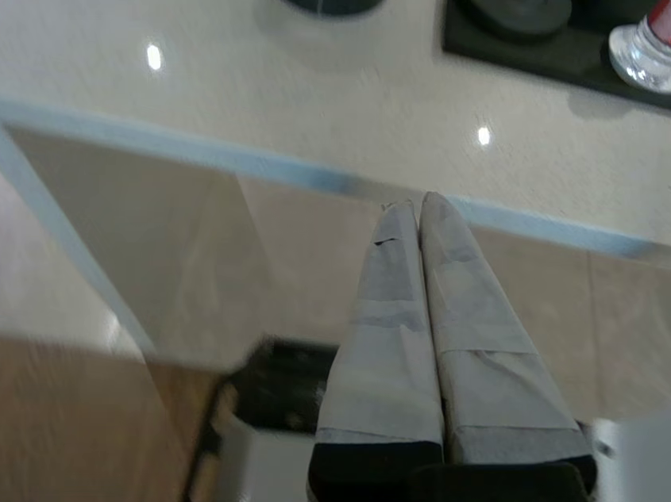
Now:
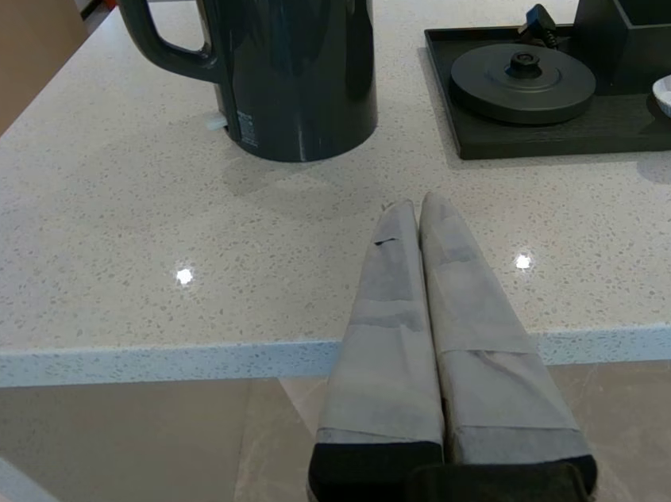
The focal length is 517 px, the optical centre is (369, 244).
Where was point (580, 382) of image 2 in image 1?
[489, 249]
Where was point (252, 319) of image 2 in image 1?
[263, 135]
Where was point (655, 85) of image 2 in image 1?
[613, 32]
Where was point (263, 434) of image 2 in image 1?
[216, 224]
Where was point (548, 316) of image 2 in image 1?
[461, 187]
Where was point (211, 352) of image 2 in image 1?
[230, 150]
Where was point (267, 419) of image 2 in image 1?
[221, 212]
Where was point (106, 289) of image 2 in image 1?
[155, 83]
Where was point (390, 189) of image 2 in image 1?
[382, 61]
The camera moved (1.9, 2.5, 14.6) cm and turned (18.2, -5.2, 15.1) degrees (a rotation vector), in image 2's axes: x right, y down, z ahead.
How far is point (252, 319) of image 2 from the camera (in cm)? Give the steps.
Match in image 1: (263, 135)
Lens distortion: small
With the camera's turn undone = (263, 135) rotated by (-18.2, 5.2, -15.1) degrees = (309, 324)
Parallax in x = 309 - 252 = 57 px
Pixels from centre = 309 - 369 = -60 px
Depth = (focal length · move right - pixels from centre · move ahead) / parallax = (517 · 1.9 - (-60) · 14.6) / 57 = (982.3 - (-876)) / 57 = 1858.3 / 57 = 32.6 cm
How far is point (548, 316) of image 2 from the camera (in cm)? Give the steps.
Match in image 1: (461, 187)
Lens distortion: small
With the camera's turn undone = (461, 187) rotated by (-18.2, 5.2, -15.1) degrees = (514, 322)
Parallax in x = 514 - 548 = -34 px
Pixels from centre = 514 - 369 = 145 px
Depth = (focal length · move right - pixels from centre · move ahead) / parallax = (517 · 1.9 - 145 · 14.6) / (-34) = (982.3 - 2117) / (-34) = -1134.7 / (-34) = 33.4 cm
